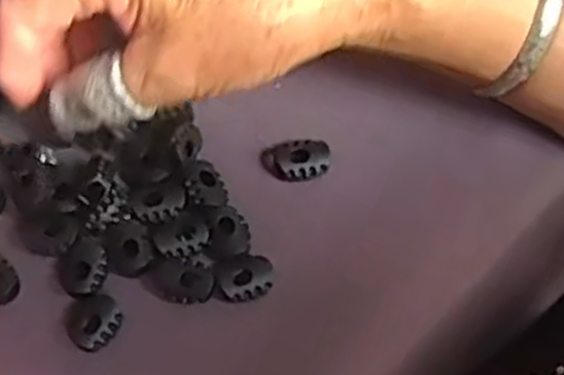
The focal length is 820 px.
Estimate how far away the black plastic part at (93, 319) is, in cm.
31.8
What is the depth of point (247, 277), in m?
0.319
